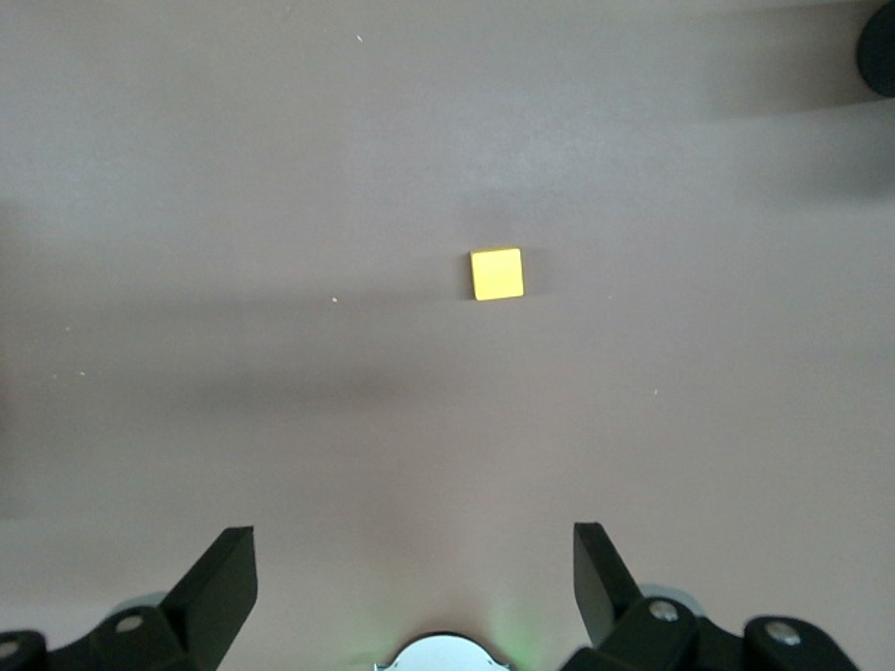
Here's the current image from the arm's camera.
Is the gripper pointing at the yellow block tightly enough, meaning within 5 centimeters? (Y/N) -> N
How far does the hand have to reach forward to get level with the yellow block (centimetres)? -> approximately 40.9 centimeters
